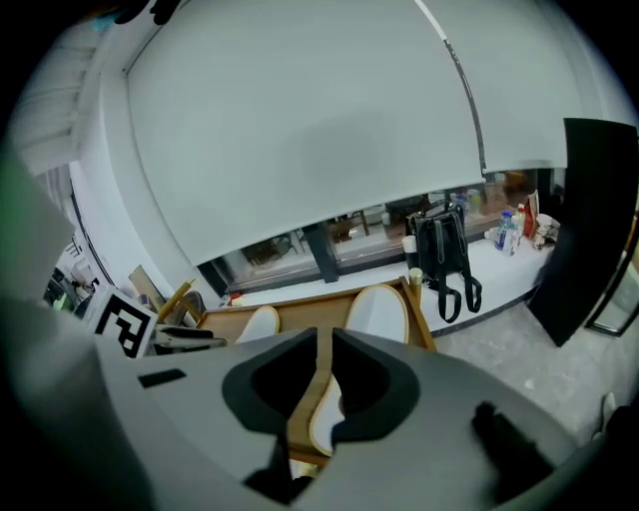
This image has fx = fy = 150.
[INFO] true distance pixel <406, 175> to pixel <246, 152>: 645 mm.
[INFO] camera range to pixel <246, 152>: 507 mm.
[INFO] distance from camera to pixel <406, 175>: 494 mm.
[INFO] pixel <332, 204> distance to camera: 588 mm.
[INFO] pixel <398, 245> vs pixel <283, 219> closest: Pixel <283, 219>.
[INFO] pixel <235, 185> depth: 580 mm.
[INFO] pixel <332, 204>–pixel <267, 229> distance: 322 mm.
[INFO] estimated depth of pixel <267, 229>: 671 mm.
